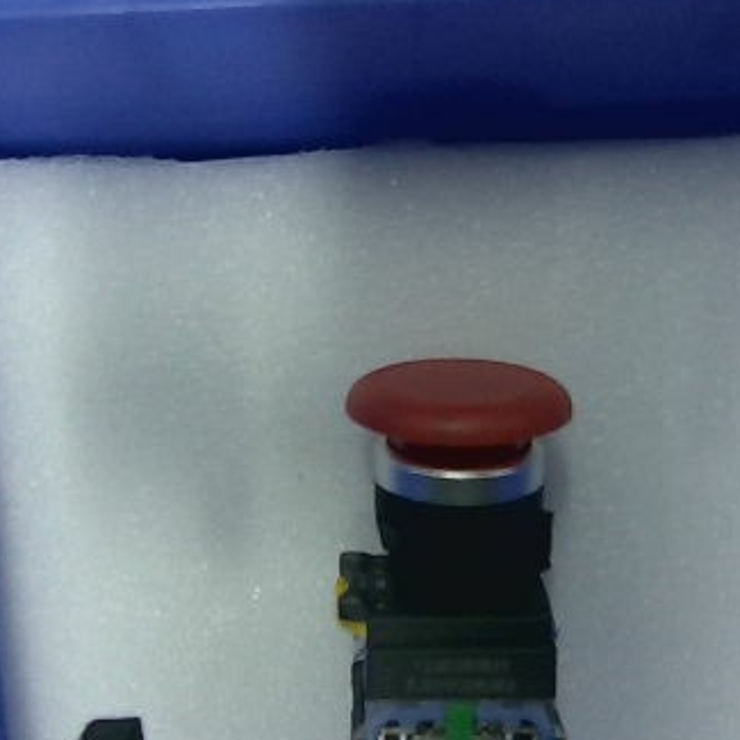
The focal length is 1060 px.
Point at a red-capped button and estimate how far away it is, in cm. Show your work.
Position in the image: (426, 406)
Endpoints: (347, 411), (570, 398)
Span in the image = √((570 − 347)² + (411 − 398)²) = 223 px
Real span ≈ 3.7 cm
Depth = focal length × real span / span in the image = 1060 × 3.7 / 223 = 17.6 cm
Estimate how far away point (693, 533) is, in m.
0.21
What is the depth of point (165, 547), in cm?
20.6
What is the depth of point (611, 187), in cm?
19.7
